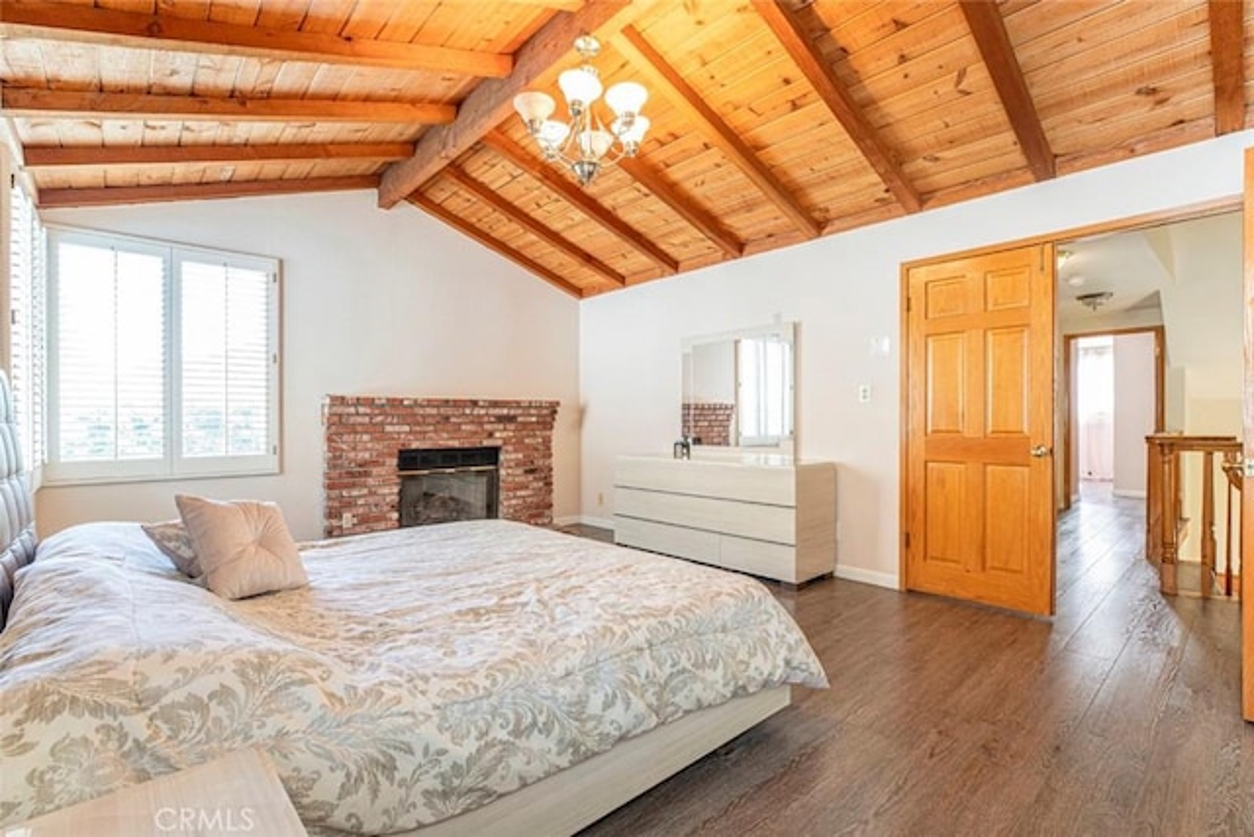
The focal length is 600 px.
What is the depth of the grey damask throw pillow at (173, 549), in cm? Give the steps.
Endpoints: (149, 523), (198, 578)
Physical size ~ 25.0 cm
Apparent size = sqrt((198 - 149)**2 + (578 - 523)**2) = 74 px
Depth = focal length * physical size / apparent size = 600 * 25.0 / 74 = 202.7 cm
